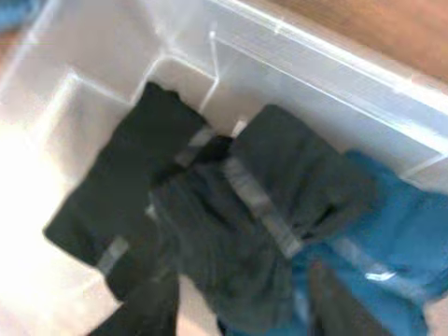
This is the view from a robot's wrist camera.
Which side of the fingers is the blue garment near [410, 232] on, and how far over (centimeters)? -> 12.4 right
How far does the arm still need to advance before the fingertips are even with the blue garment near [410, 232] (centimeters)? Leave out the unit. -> 9.9
